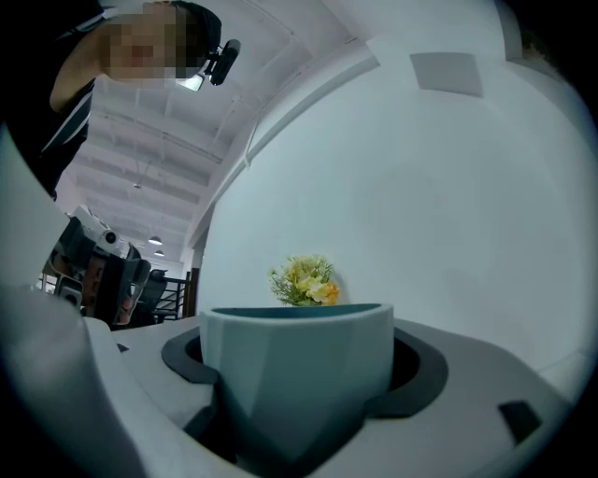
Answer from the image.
- camera-to-pixel x=427, y=230 distance: 0.240m
- depth of pixel x=335, y=162: 0.470m
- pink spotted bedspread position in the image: Can't see any pink spotted bedspread
